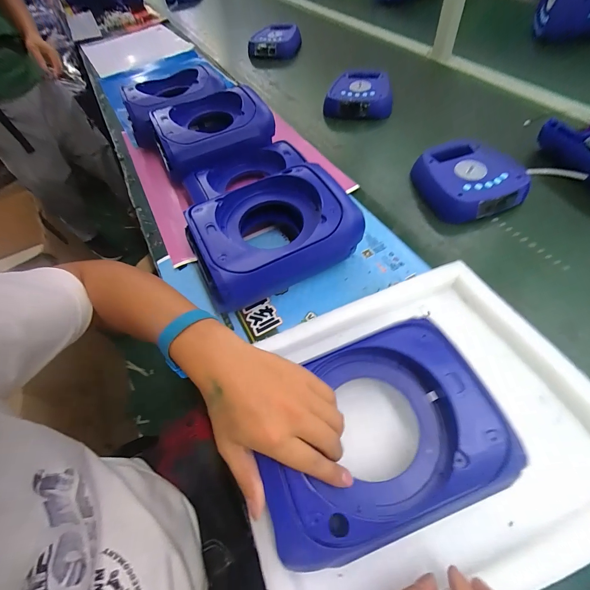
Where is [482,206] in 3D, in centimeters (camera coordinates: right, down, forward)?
(31.0, -14.6, 49.1)

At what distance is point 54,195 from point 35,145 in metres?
0.214

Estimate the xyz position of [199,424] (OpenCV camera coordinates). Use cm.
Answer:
(-15.9, 21.6, 49.5)

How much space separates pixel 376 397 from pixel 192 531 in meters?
0.289

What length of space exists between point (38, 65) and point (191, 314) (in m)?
1.426

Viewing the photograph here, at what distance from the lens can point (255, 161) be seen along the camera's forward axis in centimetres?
58.6

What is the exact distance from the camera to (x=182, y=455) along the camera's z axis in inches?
17.88

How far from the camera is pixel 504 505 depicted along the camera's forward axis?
28.1 centimetres

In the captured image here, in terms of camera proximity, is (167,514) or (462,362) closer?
(462,362)

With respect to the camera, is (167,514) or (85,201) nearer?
(167,514)

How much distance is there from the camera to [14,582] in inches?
8.05

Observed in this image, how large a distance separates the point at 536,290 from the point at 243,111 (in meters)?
0.604

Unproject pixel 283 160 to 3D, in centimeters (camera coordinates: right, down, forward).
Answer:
(-2.3, -26.1, 57.5)

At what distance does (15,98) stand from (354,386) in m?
1.582

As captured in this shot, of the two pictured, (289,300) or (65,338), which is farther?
(289,300)

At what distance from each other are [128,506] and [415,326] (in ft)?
1.255

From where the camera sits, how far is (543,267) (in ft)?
1.514

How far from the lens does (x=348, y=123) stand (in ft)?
2.434

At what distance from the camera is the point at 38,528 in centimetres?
24.0

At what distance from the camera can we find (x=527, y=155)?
0.623m

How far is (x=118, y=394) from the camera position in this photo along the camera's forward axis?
124.1 cm

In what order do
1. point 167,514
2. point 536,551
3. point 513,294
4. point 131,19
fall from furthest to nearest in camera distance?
1. point 131,19
2. point 513,294
3. point 167,514
4. point 536,551

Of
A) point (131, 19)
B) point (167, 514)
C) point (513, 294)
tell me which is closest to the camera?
point (167, 514)
